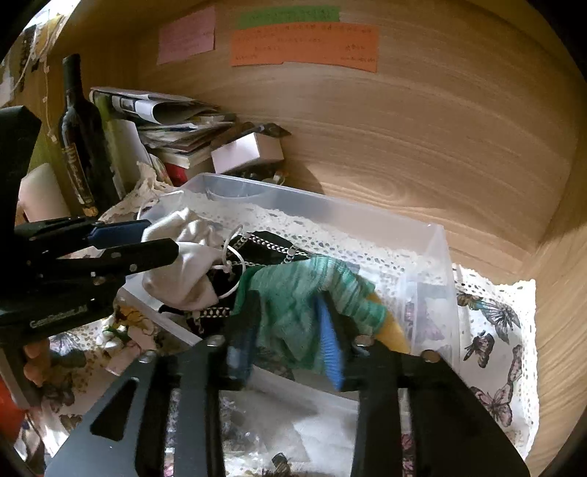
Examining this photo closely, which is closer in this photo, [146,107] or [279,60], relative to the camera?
[146,107]

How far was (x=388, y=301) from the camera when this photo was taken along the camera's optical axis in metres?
0.200

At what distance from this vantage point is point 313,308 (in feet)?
0.393

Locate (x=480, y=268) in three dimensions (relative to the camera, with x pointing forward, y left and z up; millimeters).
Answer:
(265, -311, -41)

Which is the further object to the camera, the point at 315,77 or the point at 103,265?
the point at 315,77

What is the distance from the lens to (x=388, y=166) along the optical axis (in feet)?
0.851

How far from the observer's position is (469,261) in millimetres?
271

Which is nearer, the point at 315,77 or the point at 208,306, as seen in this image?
the point at 208,306

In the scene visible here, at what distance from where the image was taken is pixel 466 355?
0.475 feet

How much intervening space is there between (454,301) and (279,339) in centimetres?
11.0

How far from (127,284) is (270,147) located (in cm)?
24.1

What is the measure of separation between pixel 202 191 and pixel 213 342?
203mm

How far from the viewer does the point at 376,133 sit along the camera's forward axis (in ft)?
0.791

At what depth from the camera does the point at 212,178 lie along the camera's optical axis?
23.2 cm

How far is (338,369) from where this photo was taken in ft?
0.228

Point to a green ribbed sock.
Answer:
(294, 294)

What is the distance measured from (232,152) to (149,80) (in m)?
0.307

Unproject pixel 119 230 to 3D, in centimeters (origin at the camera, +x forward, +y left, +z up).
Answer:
(13.7, 12.8, 1.0)
